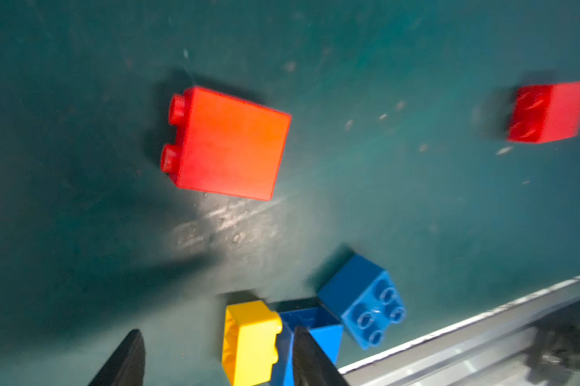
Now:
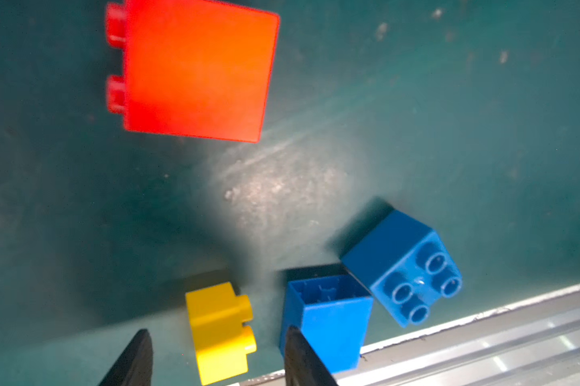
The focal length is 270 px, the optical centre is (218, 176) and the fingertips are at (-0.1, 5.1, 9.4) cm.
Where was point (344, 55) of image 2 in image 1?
[323, 139]
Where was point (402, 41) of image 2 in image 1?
[360, 132]
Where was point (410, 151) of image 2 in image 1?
[365, 209]
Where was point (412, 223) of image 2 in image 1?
[369, 264]
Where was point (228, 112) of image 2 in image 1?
[251, 178]
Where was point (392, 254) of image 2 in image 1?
[356, 288]
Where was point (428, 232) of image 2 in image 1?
[381, 271]
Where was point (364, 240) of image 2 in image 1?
[335, 277]
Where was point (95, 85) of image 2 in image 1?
[146, 147]
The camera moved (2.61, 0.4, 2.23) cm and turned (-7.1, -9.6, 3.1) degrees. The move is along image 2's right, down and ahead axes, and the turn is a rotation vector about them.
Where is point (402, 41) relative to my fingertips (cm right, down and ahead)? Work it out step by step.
In image 1: (360, 132)
Lens distortion: small, but non-square pixels can throw off triangulation
Estimated depth ≈ 9.4 cm
Right of the camera ≈ 6.4 cm
Down from the camera ≈ -4.5 cm
Offset = (right, down, depth) - fingertips = (6.4, -4.5, 9.4) - (-0.1, 5.1, 9.4) = (6.5, -9.6, 0.0) cm
Is that point where the fingertips would close? no
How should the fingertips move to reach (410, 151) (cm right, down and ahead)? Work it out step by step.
In image 1: (365, 209)
Lens distortion: small
Corrected for the turn = (365, 209) rotated by (7.1, 9.6, -3.1) degrees = (430, 167)
Shift in x = 430 - 410 = 20 px
Pixels from centre = 430 - 218 = 212 px
Depth = (focal length * move right - pixels from centre * move ahead) / shift = (270 * 2.61 - 212 * 2.23) / 20 = (704.7 - 472.76) / 20 = 231.94 / 20 = 11.6 cm
Right of the camera = (x - centre x) * depth / focal length = (410 - 218) * 11.6 / 270 = 8.2 cm
Down from the camera = (y - centre y) * depth / focal length = (151 - 176) * 11.6 / 270 = -1.1 cm
Offset = (right, down, depth) - fingertips = (8.2, -1.1, 11.6) - (-0.1, 5.1, 9.4) = (8.3, -6.2, 2.2) cm
Is that point where the fingertips would close? no
